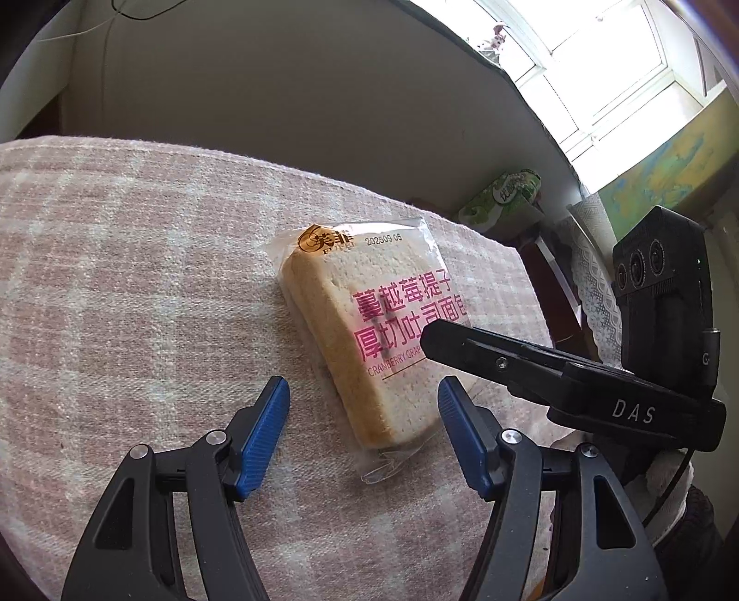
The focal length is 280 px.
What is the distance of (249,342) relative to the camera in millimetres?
123

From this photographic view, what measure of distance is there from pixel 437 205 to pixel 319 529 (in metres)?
0.841

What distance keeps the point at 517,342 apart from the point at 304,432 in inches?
3.89

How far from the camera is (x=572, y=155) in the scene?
1.365m

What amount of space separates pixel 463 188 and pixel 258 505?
0.845 m

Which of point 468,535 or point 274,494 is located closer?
point 274,494

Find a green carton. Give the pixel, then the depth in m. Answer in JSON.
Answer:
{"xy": [504, 199], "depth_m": 0.684}

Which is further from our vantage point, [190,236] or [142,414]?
[190,236]

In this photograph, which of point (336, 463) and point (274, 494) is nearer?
point (274, 494)

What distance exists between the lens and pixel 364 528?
0.109 metres

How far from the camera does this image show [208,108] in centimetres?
38.1

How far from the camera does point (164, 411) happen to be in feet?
0.289

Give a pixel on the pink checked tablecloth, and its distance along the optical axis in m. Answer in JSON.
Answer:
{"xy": [139, 277], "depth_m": 0.102}

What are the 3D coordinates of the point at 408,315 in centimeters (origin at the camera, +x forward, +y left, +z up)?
(13.1, -2.1, -0.4)

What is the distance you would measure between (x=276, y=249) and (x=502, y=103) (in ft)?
2.162

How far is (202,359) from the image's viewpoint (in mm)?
107

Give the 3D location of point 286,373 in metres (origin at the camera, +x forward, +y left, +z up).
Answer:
(0.127, 0.036, -0.031)

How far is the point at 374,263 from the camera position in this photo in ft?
0.428

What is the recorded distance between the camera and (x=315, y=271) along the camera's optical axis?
121mm
